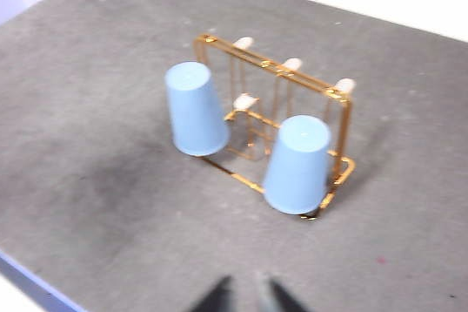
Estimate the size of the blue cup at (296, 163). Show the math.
True span ≈ 12.7 cm
Endpoints: (293, 214), (300, 115)
Apparent span = √((300 − 293)² + (214 − 115)²) = 99 px
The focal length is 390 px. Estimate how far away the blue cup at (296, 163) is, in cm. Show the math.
Depth = focal length × true span ÷ apparent span = 390 × 12.7 ÷ 99 = 50.0 cm
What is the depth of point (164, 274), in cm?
50.6
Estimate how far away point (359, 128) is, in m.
0.64
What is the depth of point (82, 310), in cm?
48.5
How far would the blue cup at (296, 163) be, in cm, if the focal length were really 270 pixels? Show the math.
Depth = focal length × true span ÷ apparent span = 270 × 12.7 ÷ 99 = 34.6 cm
